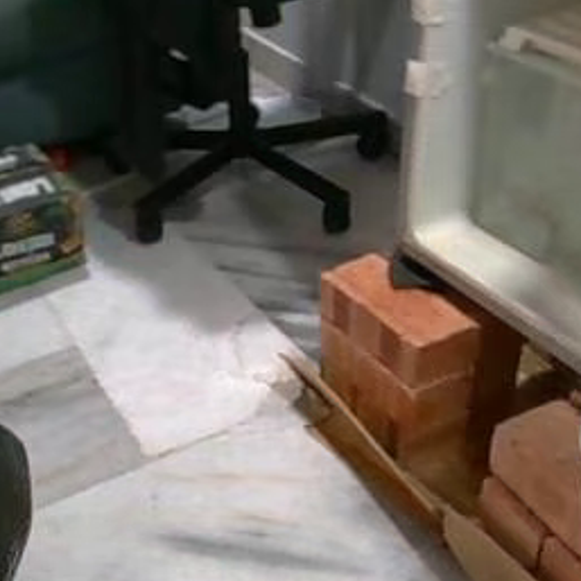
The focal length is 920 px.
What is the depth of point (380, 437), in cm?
113.4
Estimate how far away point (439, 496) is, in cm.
108.1
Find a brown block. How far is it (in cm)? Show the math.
Location: (512, 525)
Endpoints: (480, 494), (539, 553)
Size in the image = √((539 − 480)² + (553 − 494)²) = 83 px
Actual size ≈ 8.6 cm
Distance from the camera = focal length × actual size / size in the image = 920 × 8.6 / 83 = 95.3 cm
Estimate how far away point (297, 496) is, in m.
1.112
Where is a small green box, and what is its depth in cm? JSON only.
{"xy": [5, 215], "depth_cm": 141.2}
